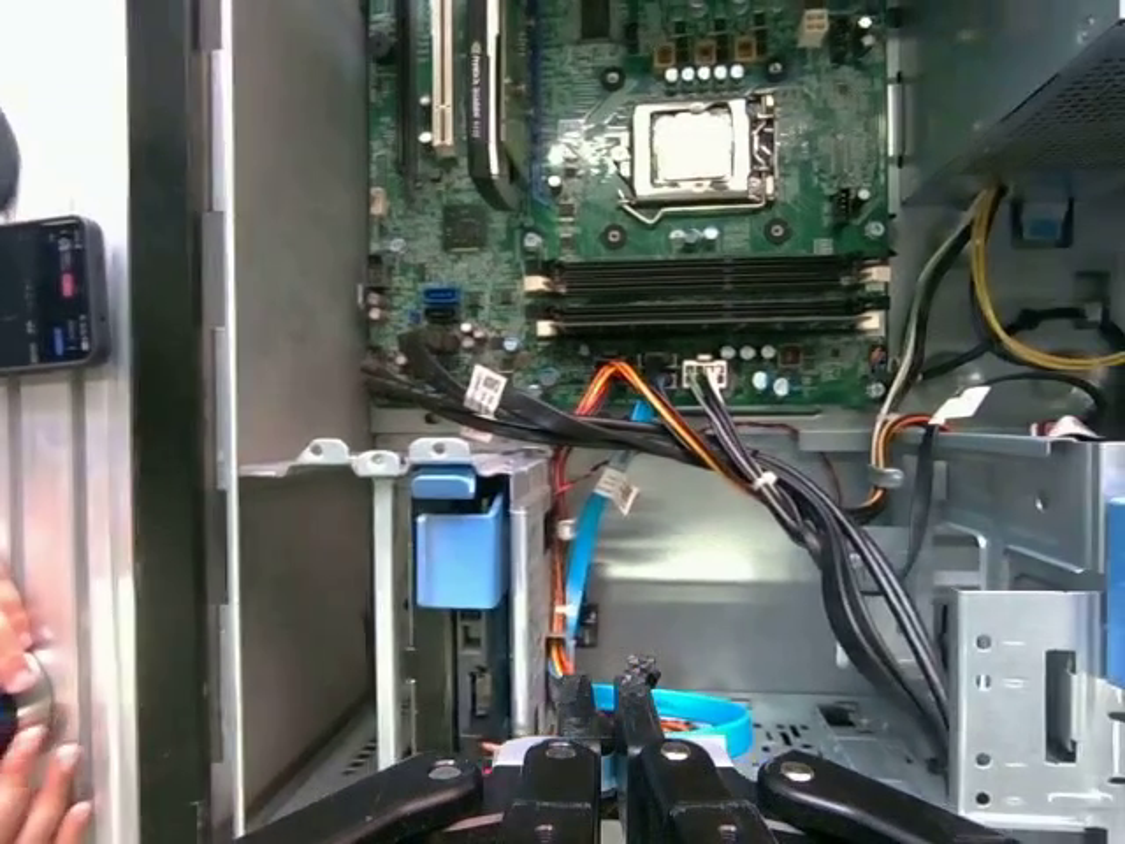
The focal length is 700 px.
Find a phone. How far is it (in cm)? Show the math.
Pixel: (53, 259)
Endpoints: (47, 219), (55, 369)
Size in the image = √((55 − 47)² + (369 − 219)²) = 150 px
True size ≈ 8.0 cm
Depth = focal length × true size / size in the image = 700 × 8.0 / 150 = 37.3 cm
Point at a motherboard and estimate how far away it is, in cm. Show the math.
Pixel: (642, 183)
Endpoints: (371, 206), (886, 206)
Size in the image = 886 − 371 = 515 px
True size ≈ 24.2 cm
Depth = focal length × true size / size in the image = 700 × 24.2 / 515 = 32.9 cm
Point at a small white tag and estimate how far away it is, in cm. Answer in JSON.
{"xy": [486, 385], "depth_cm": 26.3}
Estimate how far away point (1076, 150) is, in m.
0.258
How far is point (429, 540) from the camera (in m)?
0.196
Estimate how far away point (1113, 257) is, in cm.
31.4
